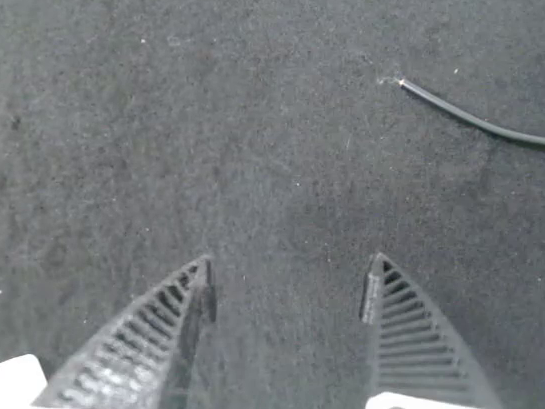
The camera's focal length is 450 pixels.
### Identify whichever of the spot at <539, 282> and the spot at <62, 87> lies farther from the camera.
The spot at <62, 87>

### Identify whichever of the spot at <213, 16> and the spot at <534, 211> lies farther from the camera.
The spot at <213, 16>

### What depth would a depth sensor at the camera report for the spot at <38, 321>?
17.6 cm

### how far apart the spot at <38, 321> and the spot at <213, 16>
14.0 cm

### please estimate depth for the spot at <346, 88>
17.0 cm

